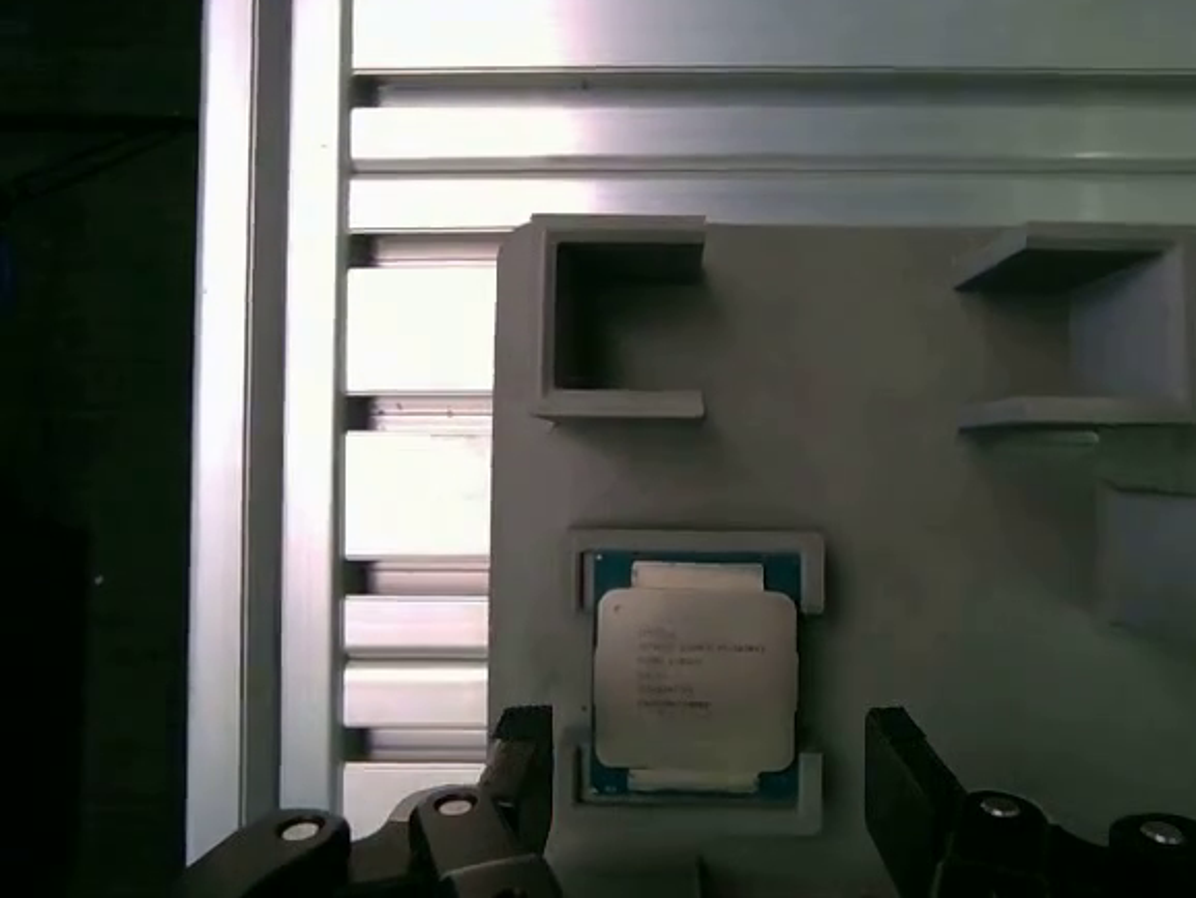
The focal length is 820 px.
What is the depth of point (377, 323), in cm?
20.1
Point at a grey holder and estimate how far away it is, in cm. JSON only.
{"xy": [1120, 278], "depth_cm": 17.0}
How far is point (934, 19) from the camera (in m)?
0.203
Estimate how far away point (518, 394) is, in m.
0.193
